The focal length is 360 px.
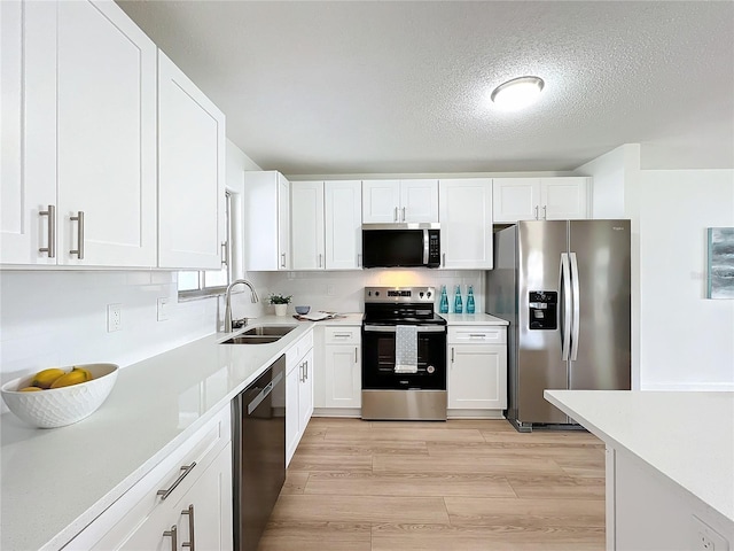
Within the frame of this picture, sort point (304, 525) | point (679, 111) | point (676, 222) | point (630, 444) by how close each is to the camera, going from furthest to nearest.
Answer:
point (676, 222) > point (679, 111) > point (304, 525) > point (630, 444)

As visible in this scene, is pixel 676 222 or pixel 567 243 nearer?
pixel 567 243

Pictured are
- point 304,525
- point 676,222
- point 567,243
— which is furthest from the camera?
point 676,222

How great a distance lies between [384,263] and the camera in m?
3.42

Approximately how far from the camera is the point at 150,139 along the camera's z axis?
4.27 feet

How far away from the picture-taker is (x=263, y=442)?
1685mm

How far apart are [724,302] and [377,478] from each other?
4165 millimetres

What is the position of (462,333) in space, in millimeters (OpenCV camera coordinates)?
(857, 518, 3207)

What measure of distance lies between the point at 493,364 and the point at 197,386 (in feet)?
8.49

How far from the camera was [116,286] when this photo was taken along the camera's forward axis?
61.4 inches

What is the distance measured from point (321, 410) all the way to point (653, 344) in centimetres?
362

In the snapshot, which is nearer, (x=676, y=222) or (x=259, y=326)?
(x=259, y=326)

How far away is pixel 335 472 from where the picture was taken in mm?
2379

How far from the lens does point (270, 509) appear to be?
1795mm

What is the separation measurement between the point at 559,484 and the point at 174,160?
2.79 metres

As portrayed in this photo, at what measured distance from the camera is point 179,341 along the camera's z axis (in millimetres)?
2027

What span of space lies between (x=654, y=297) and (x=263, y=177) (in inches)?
167

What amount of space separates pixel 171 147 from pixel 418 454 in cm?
246

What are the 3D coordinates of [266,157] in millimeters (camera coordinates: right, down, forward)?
(-909, -1065, 3248)

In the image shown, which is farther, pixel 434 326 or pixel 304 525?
pixel 434 326

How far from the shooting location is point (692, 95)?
7.08 ft

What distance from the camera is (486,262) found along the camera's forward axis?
3.47 m

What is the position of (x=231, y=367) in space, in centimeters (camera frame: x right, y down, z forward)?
(-60, 41, 159)
